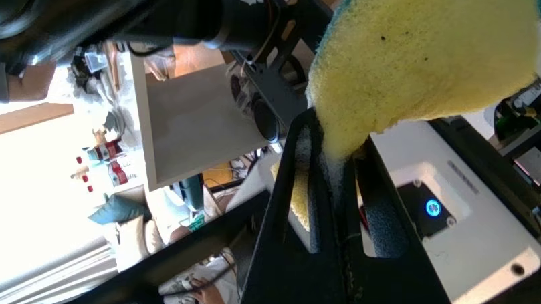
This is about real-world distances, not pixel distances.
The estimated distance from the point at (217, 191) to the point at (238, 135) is 480mm.
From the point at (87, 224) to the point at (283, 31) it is 4261mm.
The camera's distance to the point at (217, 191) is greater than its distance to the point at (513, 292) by 1948mm.
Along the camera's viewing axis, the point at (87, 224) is 4312mm out.
